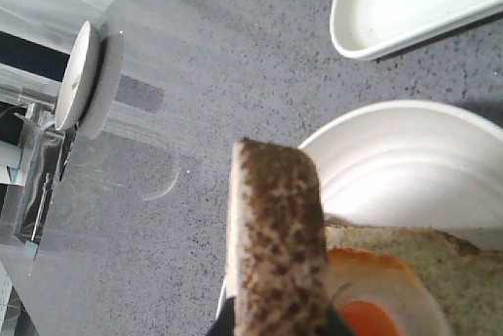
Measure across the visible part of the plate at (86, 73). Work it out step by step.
Real size ≈ 20.1 cm
Opposite edges: (64, 128), (94, 26)
Size in pixels = √((94 − 64)² + (128 − 26)²) = 106 px
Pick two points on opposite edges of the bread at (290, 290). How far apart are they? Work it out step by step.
Real size ≈ 1.6 cm
Opposite edges: (237, 292), (324, 290)
Size in pixels = √((324 − 237)² + (292 − 290)²) = 87 px
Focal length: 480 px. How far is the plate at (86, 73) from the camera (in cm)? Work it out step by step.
Depth = focal length × real size / size in pixels = 480 × 20.1 / 106 = 91.0 cm
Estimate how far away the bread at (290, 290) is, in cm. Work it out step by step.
Depth = focal length × real size / size in pixels = 480 × 1.6 / 87 = 8.8 cm
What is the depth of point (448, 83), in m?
0.203
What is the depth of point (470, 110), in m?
0.191
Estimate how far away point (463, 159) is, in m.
0.170
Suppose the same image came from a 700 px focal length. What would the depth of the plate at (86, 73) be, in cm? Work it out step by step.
Depth = focal length × real size / size in pixels = 700 × 20.1 / 106 = 132.7 cm
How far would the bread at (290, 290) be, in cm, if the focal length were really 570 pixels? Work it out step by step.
Depth = focal length × real size / size in pixels = 570 × 1.6 / 87 = 10.5 cm
